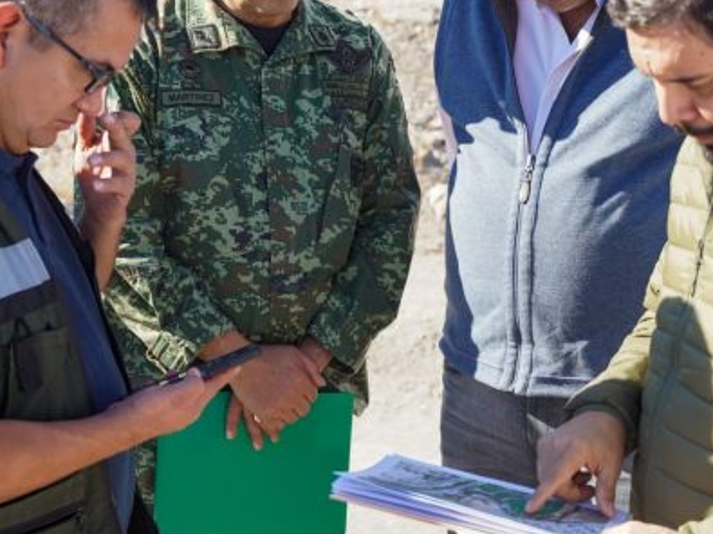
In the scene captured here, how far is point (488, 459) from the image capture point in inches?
124

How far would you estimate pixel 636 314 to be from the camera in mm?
2969

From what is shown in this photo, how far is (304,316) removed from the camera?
323 centimetres

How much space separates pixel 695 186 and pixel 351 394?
118 centimetres

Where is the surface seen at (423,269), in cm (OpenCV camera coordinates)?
(36, 1, 725)

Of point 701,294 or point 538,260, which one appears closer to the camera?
point 701,294

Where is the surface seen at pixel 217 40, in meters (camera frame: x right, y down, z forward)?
(-0.33, -0.53, 3.12)

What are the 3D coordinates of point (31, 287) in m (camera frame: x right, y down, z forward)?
(-0.50, 0.03, 2.05)

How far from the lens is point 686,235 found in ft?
7.42

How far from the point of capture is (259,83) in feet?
10.4

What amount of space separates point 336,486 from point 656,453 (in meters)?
0.54

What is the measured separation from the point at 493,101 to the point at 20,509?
1495 mm

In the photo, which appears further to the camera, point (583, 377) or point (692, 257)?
point (583, 377)

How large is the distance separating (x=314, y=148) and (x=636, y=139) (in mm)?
772

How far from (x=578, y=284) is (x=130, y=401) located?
1191mm

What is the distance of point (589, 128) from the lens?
9.51 ft

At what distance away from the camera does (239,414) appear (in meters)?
3.09

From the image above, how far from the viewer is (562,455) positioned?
2.35m

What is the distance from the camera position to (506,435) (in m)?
3.08

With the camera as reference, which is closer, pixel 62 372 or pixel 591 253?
pixel 62 372

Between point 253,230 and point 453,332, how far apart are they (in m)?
0.54
